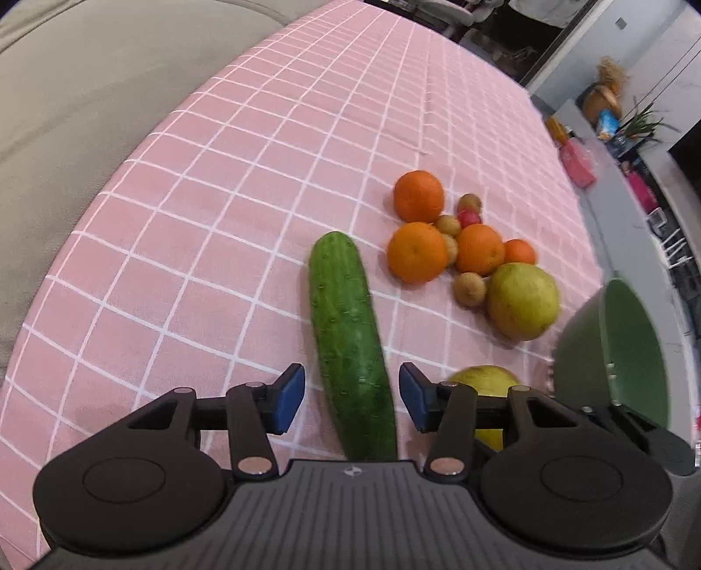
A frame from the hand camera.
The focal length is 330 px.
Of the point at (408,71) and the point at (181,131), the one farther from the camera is the point at (408,71).
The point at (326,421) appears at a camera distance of 18.8 cm.
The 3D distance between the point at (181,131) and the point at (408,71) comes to 40.4 cm.
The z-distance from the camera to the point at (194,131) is 24.8 cm.
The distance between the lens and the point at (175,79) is 27.8 cm.
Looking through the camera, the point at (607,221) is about 143.3 cm away.
